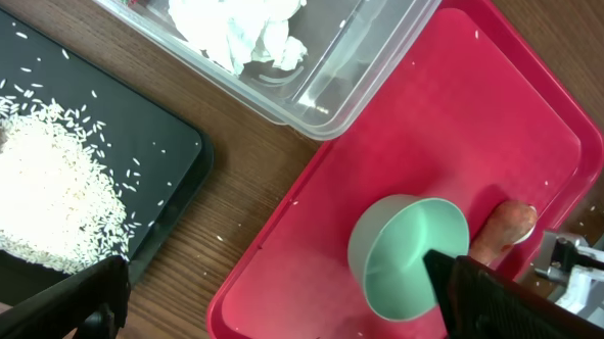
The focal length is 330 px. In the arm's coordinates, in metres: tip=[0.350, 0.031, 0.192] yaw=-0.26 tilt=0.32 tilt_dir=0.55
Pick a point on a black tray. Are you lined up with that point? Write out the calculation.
Black tray: pixel (6, 279)
Where the gripper would land: (237, 143)
Error right in the picture ≈ -0.192 m
Error up in the picture ≈ -0.107 m
Picture right, in the arm's axes = (cos(yaw), sin(yaw)) = (cos(-0.26), sin(-0.26)) = (0.966, -0.257)
Picture up, in the arm's axes = (-sin(yaw), cos(yaw)) = (0.257, 0.966)
Move = error right × picture right + error up × picture up = -0.192 × (0.966, -0.257) + (-0.107) × (0.257, 0.966) = (-0.213, -0.054) m
Goal = tip + move = (0.350, 0.031) + (-0.213, -0.054) = (0.137, -0.023) m
Length of the move = √((-0.213)² + (-0.054)²) = 0.220 m
Lined up (within 0.02 m)? 0.220 ≥ 0.02, so no
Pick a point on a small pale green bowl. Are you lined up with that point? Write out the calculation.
Small pale green bowl: pixel (410, 225)
Where the gripper would land: (237, 143)
Error right in the picture ≈ 0.171 m
Error up in the picture ≈ -0.088 m
Picture right, in the arm's axes = (cos(yaw), sin(yaw)) = (cos(-0.26), sin(-0.26)) = (0.966, -0.257)
Picture up, in the arm's axes = (-sin(yaw), cos(yaw)) = (0.257, 0.966)
Move = error right × picture right + error up × picture up = 0.171 × (0.966, -0.257) + (-0.088) × (0.257, 0.966) = (0.143, -0.129) m
Goal = tip + move = (0.350, 0.031) + (0.143, -0.129) = (0.493, -0.098) m
Length of the move = √(0.143² + (-0.129)²) = 0.193 m
Lined up (within 0.02 m)? 0.193 ≥ 0.02, so no
